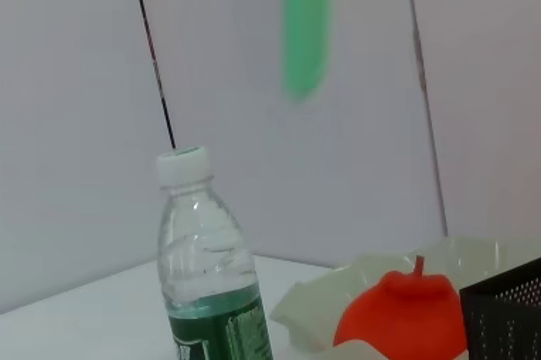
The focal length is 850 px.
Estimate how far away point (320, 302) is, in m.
0.609
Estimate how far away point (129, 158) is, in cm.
99.4
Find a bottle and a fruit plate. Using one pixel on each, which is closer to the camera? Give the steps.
Bottle: at (206, 264), depth ≈ 50.5 cm
Fruit plate: at (309, 311), depth ≈ 59.2 cm
Comparison: 50.5 < 59.2
Closer: bottle
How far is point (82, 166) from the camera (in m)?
0.969
